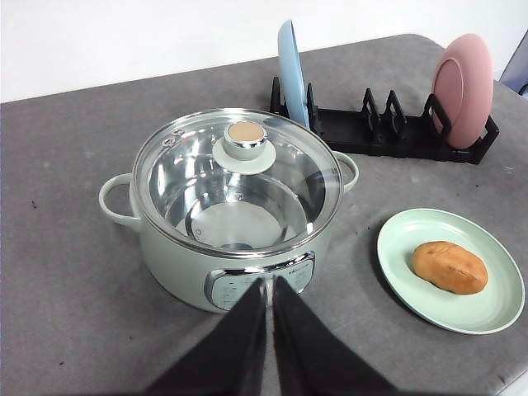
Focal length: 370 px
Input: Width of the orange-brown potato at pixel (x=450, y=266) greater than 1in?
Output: Yes
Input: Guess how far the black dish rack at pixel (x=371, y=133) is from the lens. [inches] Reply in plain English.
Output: From the lens, the black dish rack at pixel (x=371, y=133) is about 28.0in away.
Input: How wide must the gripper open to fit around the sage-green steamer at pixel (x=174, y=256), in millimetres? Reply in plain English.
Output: The width of the sage-green steamer at pixel (x=174, y=256) is 246mm.
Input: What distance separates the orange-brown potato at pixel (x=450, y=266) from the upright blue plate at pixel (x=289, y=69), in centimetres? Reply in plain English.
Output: Measured in 3D, the distance from the orange-brown potato at pixel (x=450, y=266) to the upright blue plate at pixel (x=289, y=69) is 36.1cm.
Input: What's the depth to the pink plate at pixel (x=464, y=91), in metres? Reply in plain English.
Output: The pink plate at pixel (x=464, y=91) appears at a camera distance of 0.614m.
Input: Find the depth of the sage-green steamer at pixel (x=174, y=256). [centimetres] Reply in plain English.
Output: From where the picture was taken, the sage-green steamer at pixel (x=174, y=256) is about 38.3cm away.
